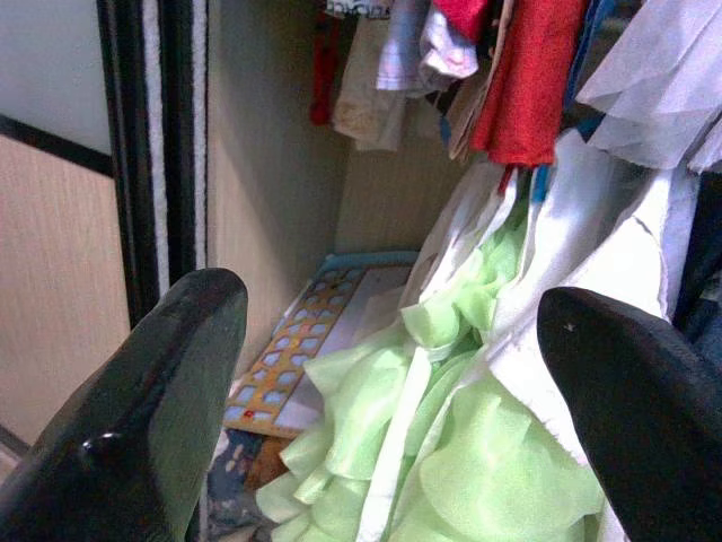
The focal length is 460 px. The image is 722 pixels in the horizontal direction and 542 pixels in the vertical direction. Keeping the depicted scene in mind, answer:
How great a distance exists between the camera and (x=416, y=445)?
0.428 m

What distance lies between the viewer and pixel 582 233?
371 millimetres

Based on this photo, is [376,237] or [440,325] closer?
[440,325]

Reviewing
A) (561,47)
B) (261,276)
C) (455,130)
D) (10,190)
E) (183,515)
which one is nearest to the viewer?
(183,515)

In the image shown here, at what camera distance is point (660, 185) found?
34.3cm

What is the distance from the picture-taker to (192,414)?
70mm

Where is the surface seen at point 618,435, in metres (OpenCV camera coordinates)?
(0.043, 0.027, 0.075)

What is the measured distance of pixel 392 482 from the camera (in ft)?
1.393

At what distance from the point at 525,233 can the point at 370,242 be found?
1.583ft

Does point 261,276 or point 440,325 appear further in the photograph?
point 261,276

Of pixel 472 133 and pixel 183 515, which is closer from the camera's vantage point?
pixel 183 515

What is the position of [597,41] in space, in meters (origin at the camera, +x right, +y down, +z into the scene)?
(0.145, -0.142, 0.278)

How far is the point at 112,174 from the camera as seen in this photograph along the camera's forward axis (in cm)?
42.8

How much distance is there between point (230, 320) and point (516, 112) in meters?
0.273

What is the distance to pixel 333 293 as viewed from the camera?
82.6cm

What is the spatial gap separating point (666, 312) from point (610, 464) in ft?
1.146

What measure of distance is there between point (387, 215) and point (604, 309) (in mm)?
759

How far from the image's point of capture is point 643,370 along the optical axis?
68 millimetres

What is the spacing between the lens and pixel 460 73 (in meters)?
0.325

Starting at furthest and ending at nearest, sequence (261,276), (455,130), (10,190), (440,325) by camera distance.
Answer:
(261,276)
(10,190)
(440,325)
(455,130)

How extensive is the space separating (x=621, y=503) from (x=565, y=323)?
1.28 inches

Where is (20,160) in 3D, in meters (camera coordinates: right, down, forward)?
(-0.365, -0.119, 0.485)

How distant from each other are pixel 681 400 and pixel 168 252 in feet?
1.501
